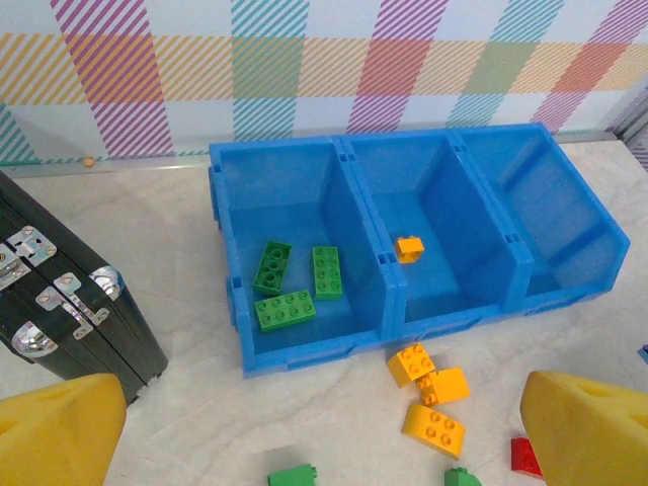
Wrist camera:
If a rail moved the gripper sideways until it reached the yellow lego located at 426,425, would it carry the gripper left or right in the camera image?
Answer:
Right
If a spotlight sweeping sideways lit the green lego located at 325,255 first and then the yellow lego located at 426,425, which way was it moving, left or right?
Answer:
Right
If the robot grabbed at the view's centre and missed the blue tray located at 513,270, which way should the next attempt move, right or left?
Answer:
Right
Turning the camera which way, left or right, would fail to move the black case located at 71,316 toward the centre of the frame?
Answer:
Right
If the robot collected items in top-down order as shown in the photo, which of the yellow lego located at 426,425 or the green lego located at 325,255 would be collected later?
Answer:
The yellow lego
